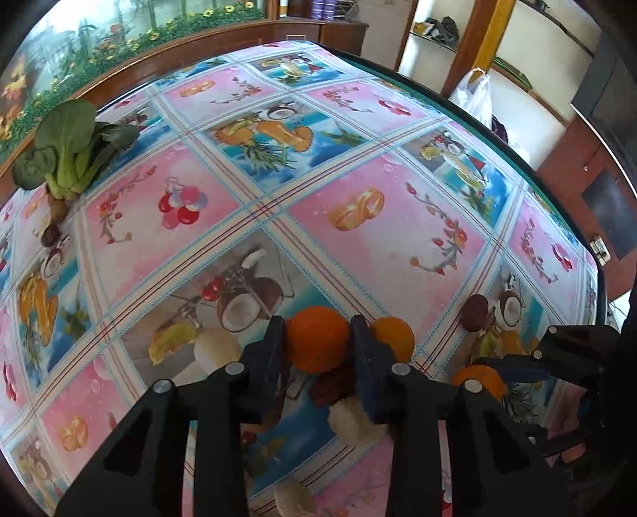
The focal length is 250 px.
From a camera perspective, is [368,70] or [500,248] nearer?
[500,248]

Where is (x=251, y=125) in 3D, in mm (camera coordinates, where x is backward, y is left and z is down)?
(-209, 63, -135)

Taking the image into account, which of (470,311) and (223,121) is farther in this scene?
(223,121)

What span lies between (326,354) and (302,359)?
1.1cm

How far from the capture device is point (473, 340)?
5.28 inches

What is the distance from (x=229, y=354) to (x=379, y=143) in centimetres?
21.8

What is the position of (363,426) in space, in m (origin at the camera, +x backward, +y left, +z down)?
(-0.098, -0.023, 0.080)

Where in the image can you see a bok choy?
(67, 151)

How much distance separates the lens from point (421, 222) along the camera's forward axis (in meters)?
0.173

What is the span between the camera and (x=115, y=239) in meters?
0.140

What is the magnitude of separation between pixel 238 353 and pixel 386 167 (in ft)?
0.602

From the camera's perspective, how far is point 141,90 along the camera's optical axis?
0.233m

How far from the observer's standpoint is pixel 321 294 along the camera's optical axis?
0.140 metres

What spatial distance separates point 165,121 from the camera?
8.26 inches

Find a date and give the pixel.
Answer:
[49, 236]

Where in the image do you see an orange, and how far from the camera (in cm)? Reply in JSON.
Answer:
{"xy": [317, 338], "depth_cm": 9.9}

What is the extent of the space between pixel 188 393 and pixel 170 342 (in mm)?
65

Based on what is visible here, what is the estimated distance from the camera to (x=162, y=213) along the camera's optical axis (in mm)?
154

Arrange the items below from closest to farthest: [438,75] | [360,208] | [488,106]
[360,208], [488,106], [438,75]

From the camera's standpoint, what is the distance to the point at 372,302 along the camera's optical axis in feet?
0.461
